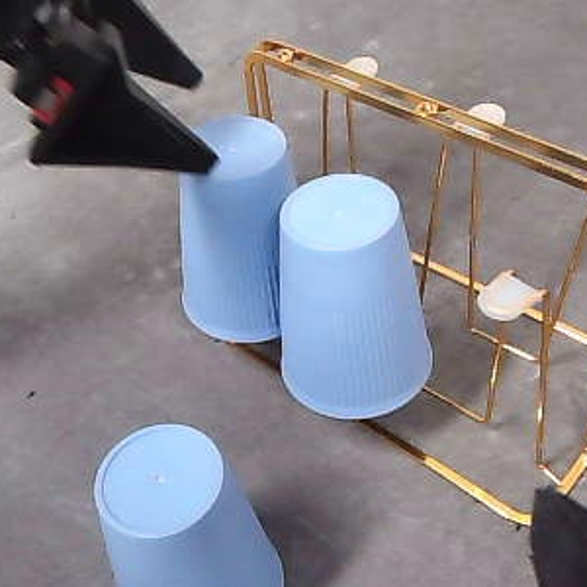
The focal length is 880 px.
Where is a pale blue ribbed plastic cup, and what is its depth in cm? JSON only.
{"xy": [194, 562], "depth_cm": 36.6}
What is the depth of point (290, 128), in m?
0.70
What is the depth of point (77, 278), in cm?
62.0
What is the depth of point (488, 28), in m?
0.75
